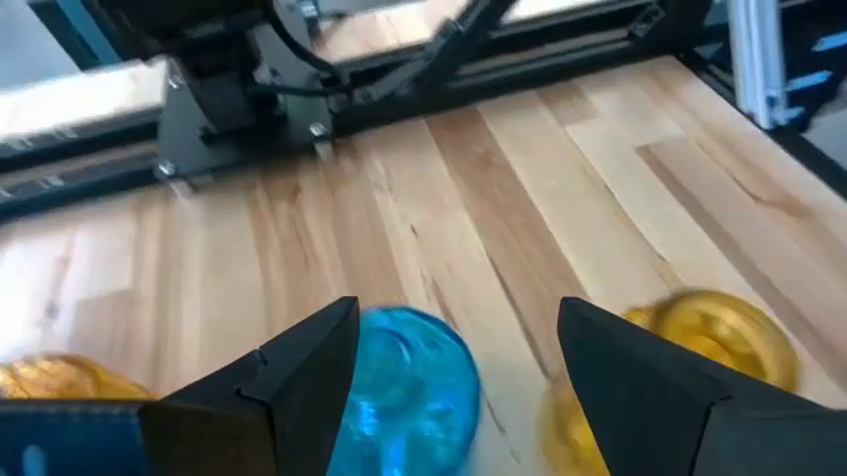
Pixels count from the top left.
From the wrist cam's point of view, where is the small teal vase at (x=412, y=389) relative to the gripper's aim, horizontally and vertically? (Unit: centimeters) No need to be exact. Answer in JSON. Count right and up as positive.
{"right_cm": -1, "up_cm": -3}
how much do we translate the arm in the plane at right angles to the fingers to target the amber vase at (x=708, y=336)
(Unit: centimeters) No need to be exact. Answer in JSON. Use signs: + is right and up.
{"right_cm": 7, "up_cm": -1}
